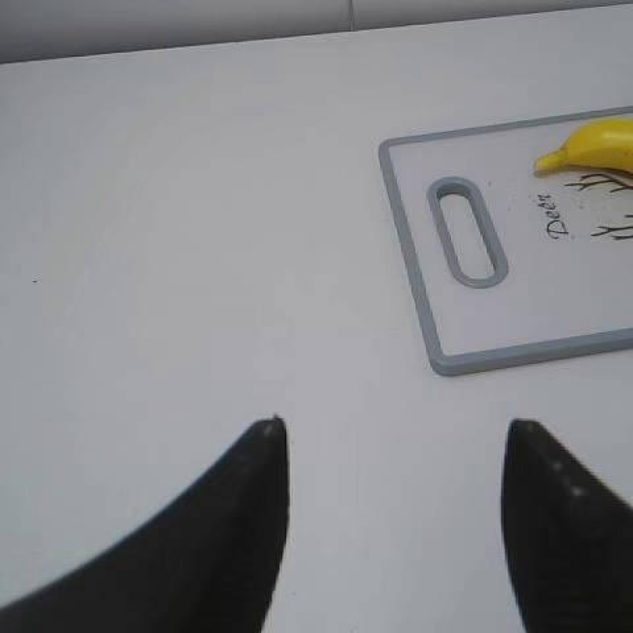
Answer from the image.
Sideways, where's the board seen at (569, 286) compared to the fingertips?

Right by 4.7 inches.

What's the depth to the board seen at (569, 286)?

Roughly 16.9 inches.

